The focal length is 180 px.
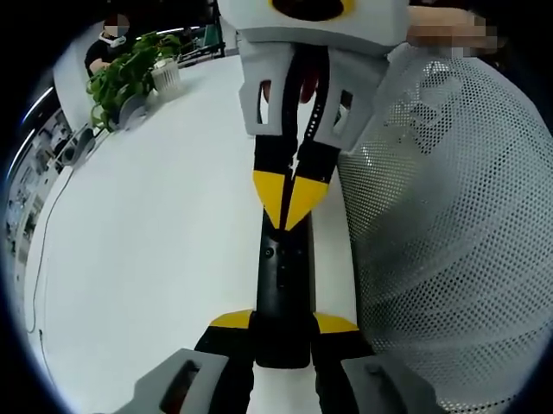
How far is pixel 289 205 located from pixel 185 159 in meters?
0.184

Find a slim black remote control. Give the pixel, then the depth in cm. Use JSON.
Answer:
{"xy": [282, 289], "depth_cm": 11.9}

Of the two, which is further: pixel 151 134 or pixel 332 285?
pixel 151 134

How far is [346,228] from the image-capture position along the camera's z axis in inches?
6.35

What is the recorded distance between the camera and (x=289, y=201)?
0.123 m

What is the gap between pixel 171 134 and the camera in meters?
0.255

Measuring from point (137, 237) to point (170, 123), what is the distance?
265mm

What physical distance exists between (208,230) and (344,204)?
13.3 centimetres

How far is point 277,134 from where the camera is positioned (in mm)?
95

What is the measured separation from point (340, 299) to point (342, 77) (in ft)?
0.490

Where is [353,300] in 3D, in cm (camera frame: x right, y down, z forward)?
(5.4, 6.2, 12.8)

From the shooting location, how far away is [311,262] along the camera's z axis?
5.41 inches

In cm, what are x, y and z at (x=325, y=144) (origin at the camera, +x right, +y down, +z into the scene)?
(2.2, -4.4, 9.4)

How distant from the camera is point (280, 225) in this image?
13.3 cm

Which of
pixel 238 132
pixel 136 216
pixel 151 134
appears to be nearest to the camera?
pixel 136 216

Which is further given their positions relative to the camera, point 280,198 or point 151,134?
point 151,134

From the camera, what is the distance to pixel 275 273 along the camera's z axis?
0.124 meters

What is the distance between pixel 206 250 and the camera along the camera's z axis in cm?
15.0
